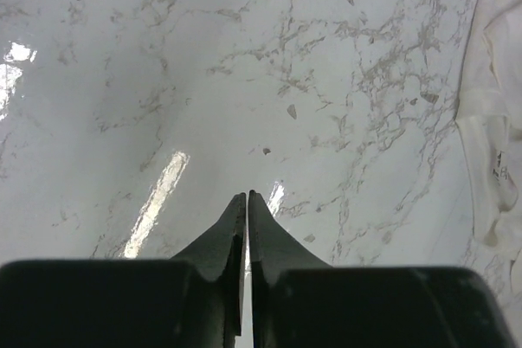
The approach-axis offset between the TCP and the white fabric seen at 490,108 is 18.3 cm.
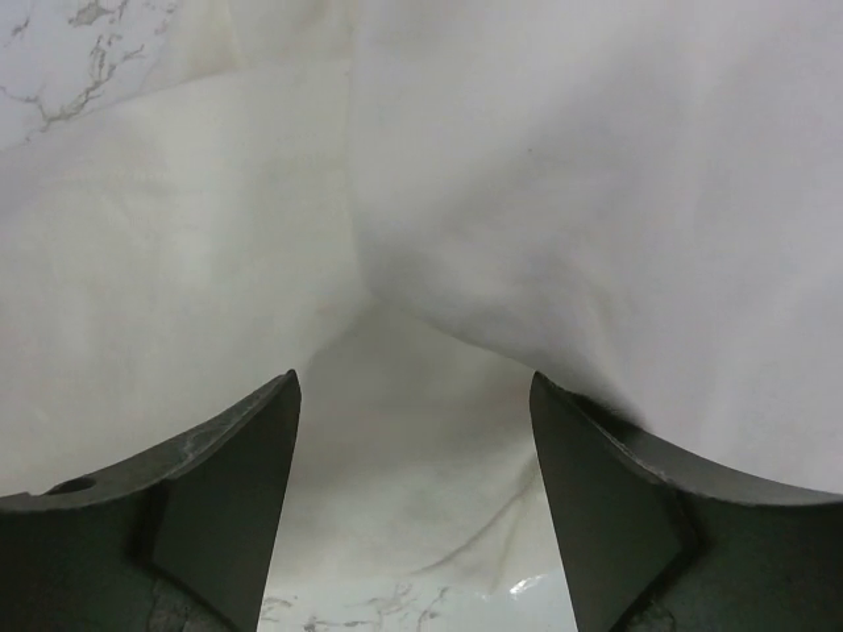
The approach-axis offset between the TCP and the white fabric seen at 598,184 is 5.4 cm.
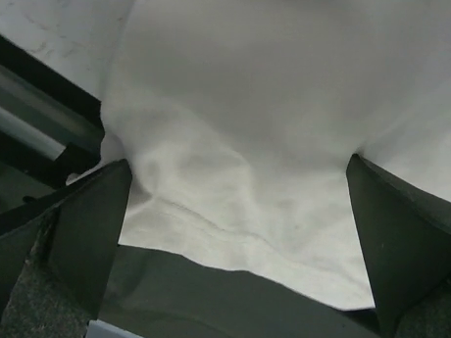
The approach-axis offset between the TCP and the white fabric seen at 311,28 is 1.3 cm.
